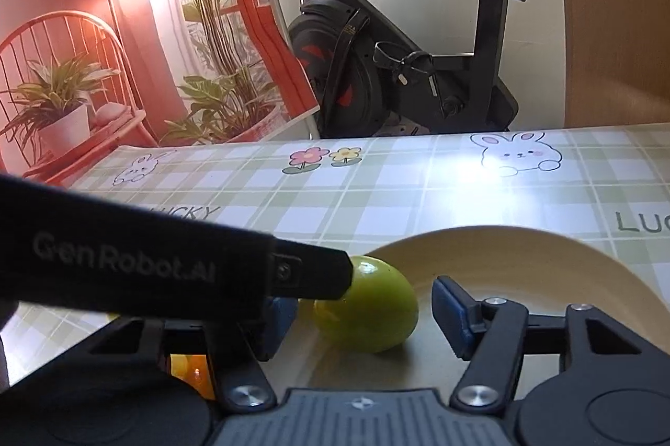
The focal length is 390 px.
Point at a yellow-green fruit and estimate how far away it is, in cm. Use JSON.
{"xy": [375, 316], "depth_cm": 16.3}
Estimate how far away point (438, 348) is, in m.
0.178
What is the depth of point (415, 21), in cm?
126.8
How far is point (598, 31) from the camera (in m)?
0.381
